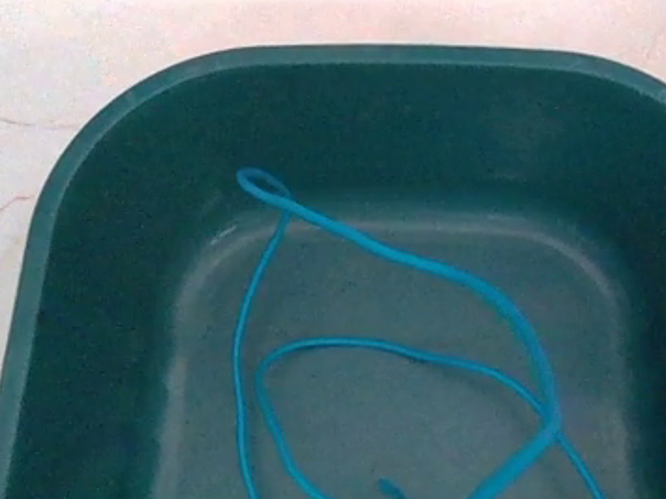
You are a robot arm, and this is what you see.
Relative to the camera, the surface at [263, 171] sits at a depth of 20.9 cm.
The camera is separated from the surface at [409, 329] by 21.6 cm.
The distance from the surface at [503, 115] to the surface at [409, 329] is 6.8 cm.
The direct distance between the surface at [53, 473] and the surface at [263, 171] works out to 9.4 cm.
